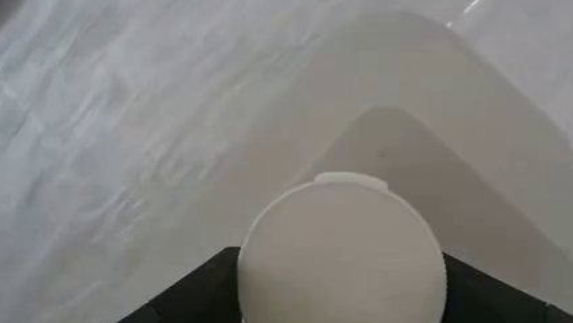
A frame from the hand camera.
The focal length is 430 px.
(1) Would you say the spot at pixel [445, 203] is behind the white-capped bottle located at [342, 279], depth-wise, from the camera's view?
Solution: Yes.
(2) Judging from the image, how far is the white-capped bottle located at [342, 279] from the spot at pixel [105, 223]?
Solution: 134 mm.
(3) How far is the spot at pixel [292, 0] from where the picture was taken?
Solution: 173 mm.
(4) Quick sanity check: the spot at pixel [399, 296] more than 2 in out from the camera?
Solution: Yes.
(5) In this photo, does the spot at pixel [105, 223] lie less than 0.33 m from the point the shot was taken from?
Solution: Yes.
